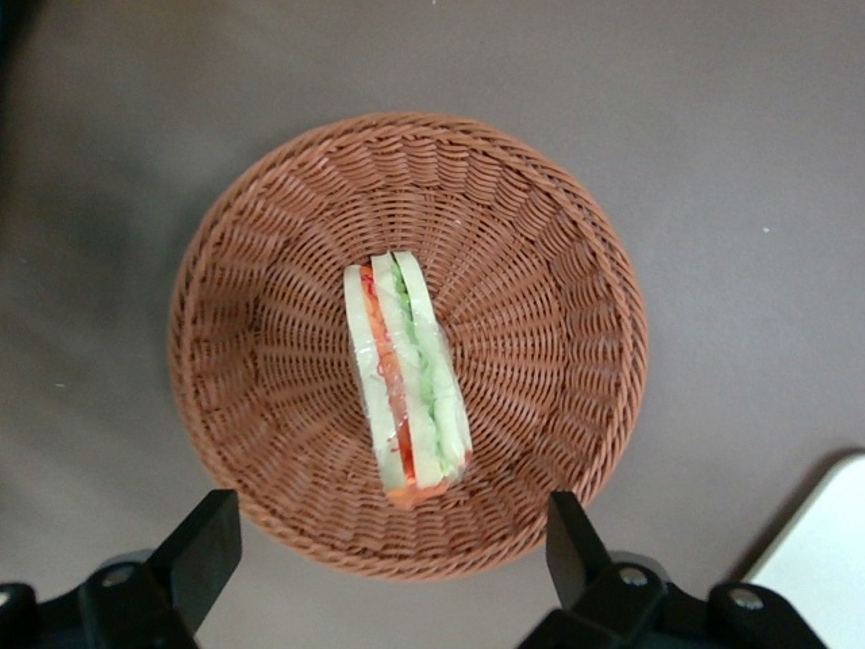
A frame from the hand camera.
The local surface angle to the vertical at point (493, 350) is 87 degrees.
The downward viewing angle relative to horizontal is 81 degrees.
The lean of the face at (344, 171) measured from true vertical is 28 degrees.
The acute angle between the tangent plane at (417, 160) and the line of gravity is 29 degrees.
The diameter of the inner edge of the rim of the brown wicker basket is 27cm.
